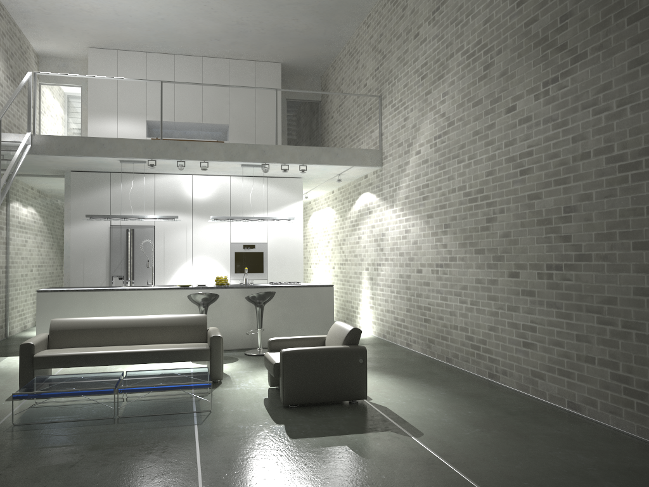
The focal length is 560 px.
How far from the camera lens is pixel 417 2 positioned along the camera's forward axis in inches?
327

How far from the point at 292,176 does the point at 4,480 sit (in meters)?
7.97

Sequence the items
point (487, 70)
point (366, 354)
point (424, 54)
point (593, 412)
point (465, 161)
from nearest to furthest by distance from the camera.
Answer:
point (593, 412) < point (366, 354) < point (487, 70) < point (465, 161) < point (424, 54)

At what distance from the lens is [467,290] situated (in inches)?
270

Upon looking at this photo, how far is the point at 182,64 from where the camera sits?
12.6m

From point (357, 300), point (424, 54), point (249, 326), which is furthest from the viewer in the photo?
point (357, 300)

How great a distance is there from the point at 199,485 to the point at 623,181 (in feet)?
12.5

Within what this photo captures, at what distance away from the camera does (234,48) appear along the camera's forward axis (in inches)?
482

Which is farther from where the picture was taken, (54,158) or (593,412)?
(54,158)

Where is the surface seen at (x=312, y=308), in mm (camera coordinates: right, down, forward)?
(-188, 1040, 9000)

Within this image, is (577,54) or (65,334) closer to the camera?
(577,54)

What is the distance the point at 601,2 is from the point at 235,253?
7.48m

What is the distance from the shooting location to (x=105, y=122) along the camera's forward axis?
12139 millimetres

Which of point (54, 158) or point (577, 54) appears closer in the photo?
point (577, 54)

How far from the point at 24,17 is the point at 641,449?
1181 centimetres

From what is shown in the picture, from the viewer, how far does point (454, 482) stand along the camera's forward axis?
3459 millimetres

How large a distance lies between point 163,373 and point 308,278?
1009 centimetres

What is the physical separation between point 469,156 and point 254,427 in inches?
161

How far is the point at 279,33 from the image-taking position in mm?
11468

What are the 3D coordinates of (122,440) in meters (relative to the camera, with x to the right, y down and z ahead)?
(-1.56, 1.51, 4.32)

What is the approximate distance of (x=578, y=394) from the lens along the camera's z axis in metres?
4.93

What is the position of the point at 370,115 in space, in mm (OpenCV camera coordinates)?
(852, -2380, 10425)

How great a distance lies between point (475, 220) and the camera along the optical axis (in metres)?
6.69
